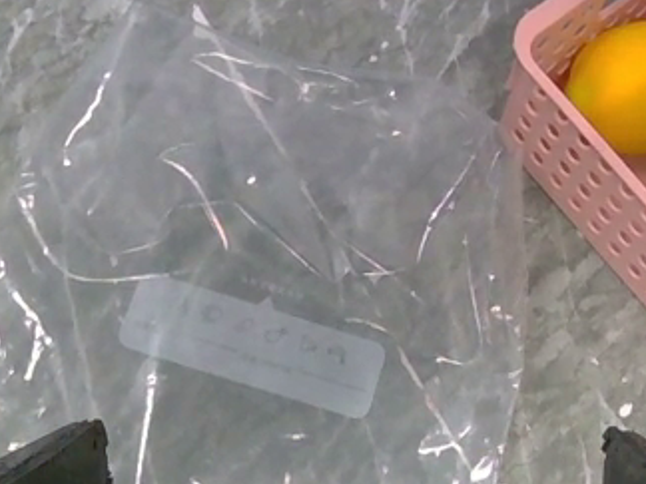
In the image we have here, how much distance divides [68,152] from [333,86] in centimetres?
13.9

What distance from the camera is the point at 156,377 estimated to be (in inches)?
16.20

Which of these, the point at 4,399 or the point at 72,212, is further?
the point at 72,212

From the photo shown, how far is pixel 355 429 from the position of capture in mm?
407

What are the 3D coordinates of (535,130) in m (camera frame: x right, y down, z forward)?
(0.102, -0.053, 0.412)

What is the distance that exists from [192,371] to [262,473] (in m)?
0.059

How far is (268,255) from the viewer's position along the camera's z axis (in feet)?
1.426

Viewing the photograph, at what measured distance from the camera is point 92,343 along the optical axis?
0.416 meters

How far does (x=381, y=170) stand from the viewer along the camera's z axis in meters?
0.453

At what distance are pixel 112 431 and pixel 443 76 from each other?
251mm

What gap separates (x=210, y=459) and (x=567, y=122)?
22.3 centimetres

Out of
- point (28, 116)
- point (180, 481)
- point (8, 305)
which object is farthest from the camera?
point (28, 116)

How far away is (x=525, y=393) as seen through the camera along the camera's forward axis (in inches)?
16.37

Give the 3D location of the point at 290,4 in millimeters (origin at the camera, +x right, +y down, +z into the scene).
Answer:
(-16, -126, 483)

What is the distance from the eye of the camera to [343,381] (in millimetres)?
414

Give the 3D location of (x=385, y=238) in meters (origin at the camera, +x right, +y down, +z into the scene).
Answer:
(0.033, -0.001, 0.440)

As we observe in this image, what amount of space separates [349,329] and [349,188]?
7.5cm

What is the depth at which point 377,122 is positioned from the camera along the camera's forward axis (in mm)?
462

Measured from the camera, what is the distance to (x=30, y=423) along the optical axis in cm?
40.2

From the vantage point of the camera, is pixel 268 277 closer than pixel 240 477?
No

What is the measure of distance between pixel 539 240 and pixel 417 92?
0.102 metres

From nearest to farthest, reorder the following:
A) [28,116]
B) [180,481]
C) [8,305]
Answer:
[180,481], [8,305], [28,116]

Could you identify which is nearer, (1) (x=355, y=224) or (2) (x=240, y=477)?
(2) (x=240, y=477)
